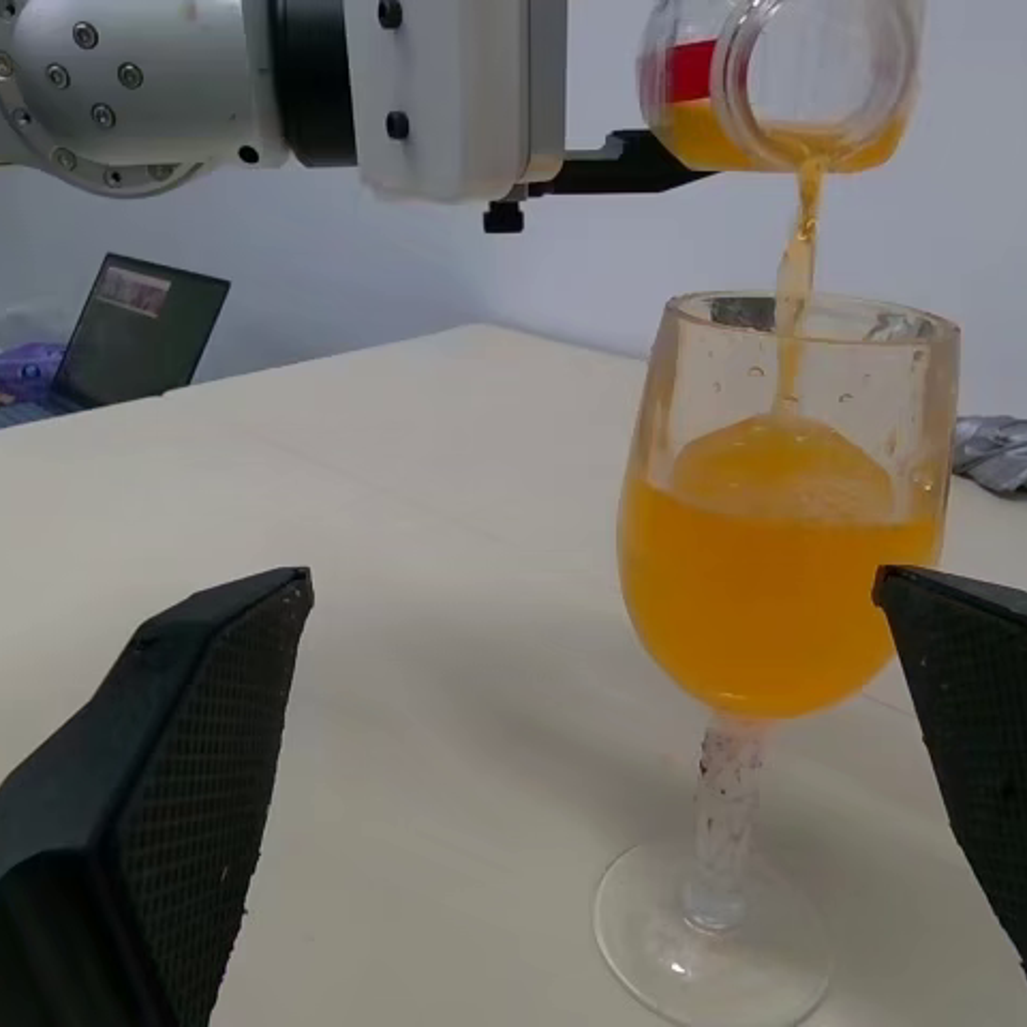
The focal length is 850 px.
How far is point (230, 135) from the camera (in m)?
0.220
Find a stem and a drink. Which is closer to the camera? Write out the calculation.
Stem: pixel (730, 749), depth ≈ 21.1 cm
Drink: pixel (749, 561), depth ≈ 16.8 cm
Comparison: 16.8 < 21.1
Answer: drink
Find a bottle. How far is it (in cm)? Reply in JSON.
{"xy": [749, 84], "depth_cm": 15.0}
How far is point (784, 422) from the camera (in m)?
0.162
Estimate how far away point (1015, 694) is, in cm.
7.6
